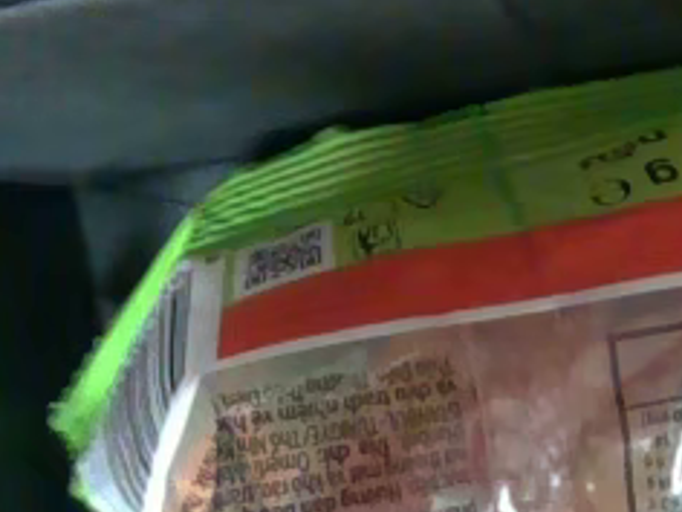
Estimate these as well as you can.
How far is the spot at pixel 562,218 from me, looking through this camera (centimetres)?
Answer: 10.6 centimetres
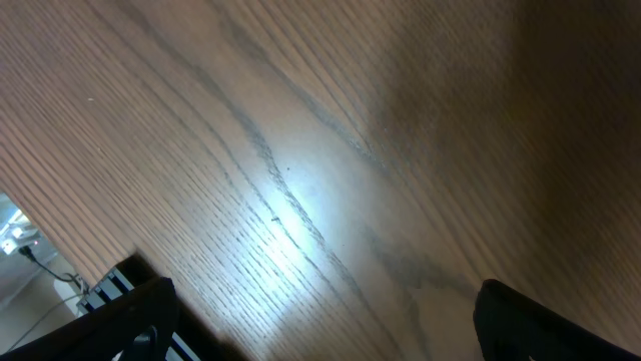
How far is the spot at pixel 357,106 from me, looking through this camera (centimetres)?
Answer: 21.9 centimetres
